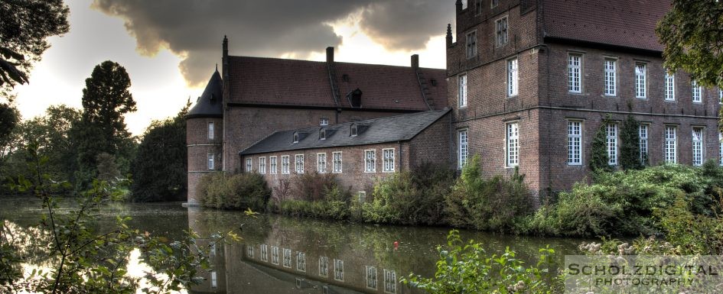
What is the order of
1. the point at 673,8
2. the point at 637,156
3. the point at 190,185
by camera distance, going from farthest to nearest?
1. the point at 190,185
2. the point at 637,156
3. the point at 673,8

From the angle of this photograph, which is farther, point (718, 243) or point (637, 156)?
point (637, 156)

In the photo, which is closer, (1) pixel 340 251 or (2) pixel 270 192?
(1) pixel 340 251

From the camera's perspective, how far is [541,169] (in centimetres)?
2148

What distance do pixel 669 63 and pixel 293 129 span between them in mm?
32778

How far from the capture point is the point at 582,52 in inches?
883

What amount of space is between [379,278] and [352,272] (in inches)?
39.6

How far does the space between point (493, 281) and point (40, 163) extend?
435 cm

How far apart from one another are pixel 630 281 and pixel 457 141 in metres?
21.5

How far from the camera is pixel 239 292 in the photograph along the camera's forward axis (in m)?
10.9

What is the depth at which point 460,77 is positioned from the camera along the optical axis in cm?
2700

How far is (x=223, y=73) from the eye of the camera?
41844 millimetres

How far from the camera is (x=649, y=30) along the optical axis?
976 inches

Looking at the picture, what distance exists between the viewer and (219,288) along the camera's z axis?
11.4 m

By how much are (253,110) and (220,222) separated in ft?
56.7

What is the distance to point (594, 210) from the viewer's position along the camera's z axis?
18.2 m

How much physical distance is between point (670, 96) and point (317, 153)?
1757 cm

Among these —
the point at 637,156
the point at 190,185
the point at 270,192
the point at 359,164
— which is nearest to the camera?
the point at 637,156

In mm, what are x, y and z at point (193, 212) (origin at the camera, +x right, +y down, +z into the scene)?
(-9840, 3847, 34469)

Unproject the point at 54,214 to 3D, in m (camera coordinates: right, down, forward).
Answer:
(-2.53, 0.56, 4.86)

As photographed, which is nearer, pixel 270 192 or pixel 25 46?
pixel 25 46

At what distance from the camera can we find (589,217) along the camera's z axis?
18062 millimetres

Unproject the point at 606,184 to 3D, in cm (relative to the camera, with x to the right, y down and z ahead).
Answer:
(864, 132, 2081)
